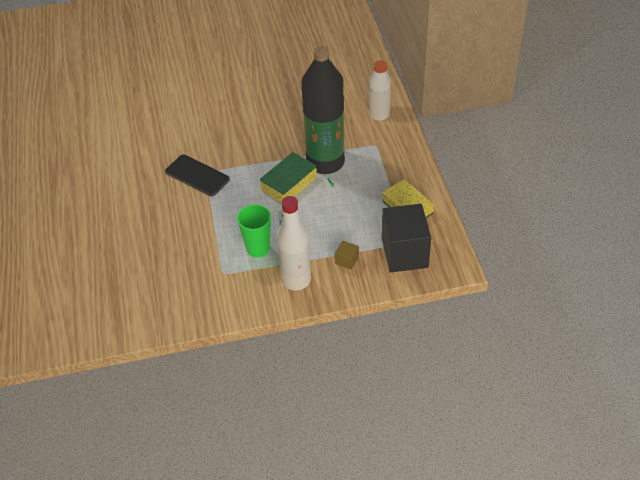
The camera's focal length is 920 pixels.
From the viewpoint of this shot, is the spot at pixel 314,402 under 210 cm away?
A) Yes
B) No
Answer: B) No
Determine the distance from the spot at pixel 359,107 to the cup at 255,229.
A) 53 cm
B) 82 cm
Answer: A) 53 cm
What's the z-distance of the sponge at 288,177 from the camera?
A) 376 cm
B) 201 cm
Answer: B) 201 cm
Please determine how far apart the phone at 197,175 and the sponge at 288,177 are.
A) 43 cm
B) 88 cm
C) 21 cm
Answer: C) 21 cm
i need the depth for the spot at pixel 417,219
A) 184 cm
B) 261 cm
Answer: A) 184 cm
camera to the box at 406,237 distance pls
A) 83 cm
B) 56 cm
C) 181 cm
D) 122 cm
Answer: C) 181 cm
